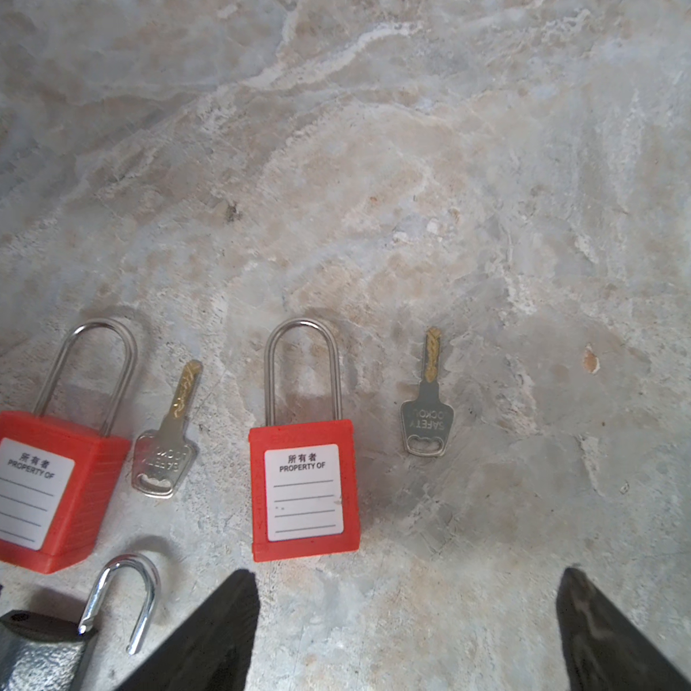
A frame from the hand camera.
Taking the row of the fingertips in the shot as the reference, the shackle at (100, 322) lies above it.
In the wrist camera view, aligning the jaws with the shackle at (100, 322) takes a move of 13 centimetres to the left and 3 centimetres up.
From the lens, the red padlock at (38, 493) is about 14 centimetres away.
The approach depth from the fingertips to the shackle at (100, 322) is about 10 centimetres.
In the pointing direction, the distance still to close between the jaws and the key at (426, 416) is 8 centimetres.
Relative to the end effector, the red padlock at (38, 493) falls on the left.
